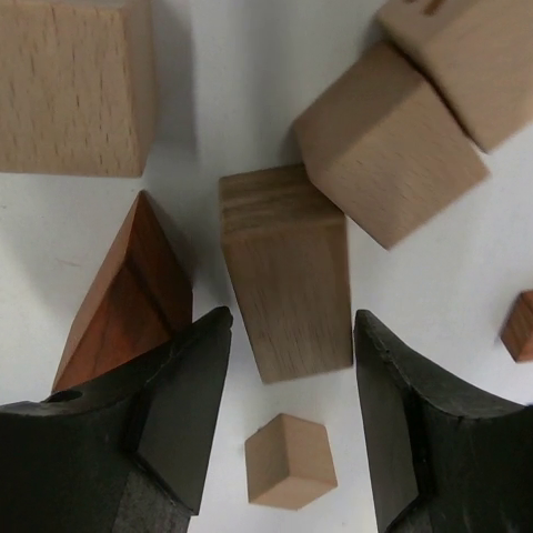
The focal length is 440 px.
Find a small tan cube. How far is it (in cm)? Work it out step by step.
Location: (290, 461)
Edges: (287, 415), (294, 510)
Apparent size = √((294 − 287)² + (510 − 415)²) = 95 px
Real size ≈ 4.5 cm
Depth = focal length × real size ÷ apparent size = 440 × 4.5 ÷ 95 = 20.8 cm
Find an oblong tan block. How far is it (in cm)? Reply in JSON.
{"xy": [281, 267], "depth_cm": 10.8}
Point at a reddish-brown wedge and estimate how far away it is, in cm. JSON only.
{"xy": [126, 300], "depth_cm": 10.6}
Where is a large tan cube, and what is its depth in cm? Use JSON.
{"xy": [48, 83], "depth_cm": 7.2}
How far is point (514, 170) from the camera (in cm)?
13.5
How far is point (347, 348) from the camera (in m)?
0.132
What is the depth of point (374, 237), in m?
0.105
